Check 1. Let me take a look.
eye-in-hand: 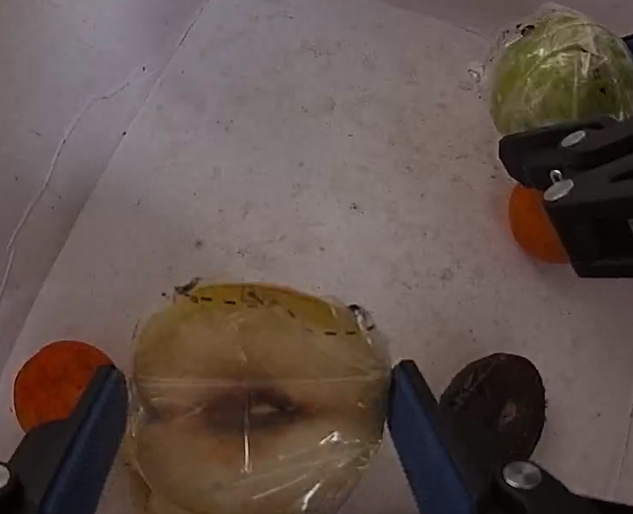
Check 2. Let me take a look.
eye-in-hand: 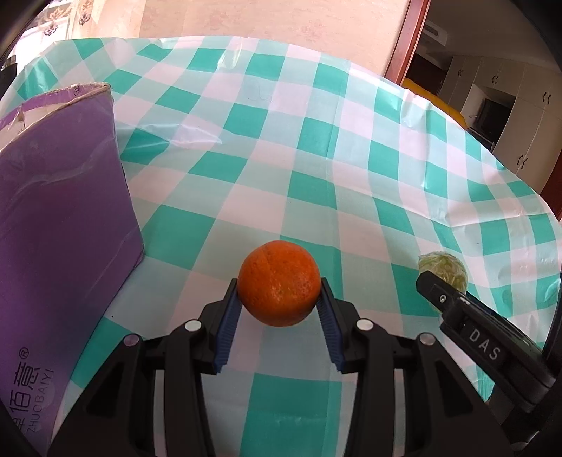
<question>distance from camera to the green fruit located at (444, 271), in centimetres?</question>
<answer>13.6 cm</answer>
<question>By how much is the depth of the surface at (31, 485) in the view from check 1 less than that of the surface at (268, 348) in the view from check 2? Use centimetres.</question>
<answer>5.0 cm</answer>
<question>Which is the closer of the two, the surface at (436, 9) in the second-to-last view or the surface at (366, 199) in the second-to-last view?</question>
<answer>The surface at (366, 199) in the second-to-last view</answer>
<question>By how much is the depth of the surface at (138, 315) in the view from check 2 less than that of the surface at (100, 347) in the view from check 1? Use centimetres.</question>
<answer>7.1 cm</answer>
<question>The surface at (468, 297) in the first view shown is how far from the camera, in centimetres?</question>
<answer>19.6 cm</answer>
